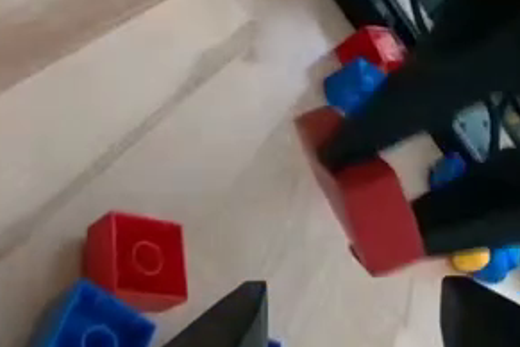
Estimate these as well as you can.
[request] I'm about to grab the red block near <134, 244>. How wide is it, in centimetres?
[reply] 3.7
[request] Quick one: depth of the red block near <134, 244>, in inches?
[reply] 8.4
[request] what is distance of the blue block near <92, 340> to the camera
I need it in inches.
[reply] 7.5
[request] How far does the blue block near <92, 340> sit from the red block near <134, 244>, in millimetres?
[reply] 39
